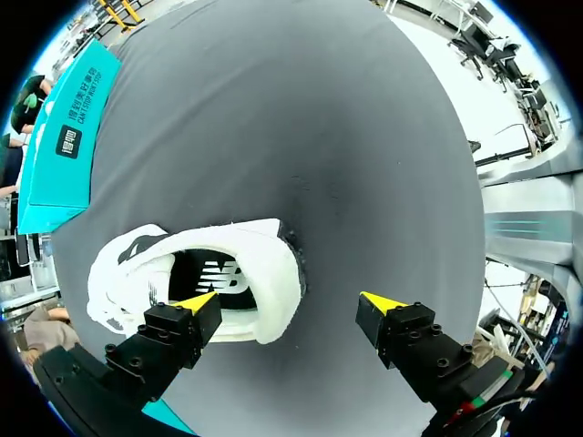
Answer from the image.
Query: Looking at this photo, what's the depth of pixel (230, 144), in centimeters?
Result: 19.4 cm
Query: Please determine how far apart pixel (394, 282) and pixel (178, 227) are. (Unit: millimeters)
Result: 258 mm
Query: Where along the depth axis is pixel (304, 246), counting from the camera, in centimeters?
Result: 19.4 cm
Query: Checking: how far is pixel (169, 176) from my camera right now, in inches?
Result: 7.6 in
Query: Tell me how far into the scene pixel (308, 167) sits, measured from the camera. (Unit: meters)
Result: 0.195 m
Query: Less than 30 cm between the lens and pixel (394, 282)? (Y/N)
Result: Y
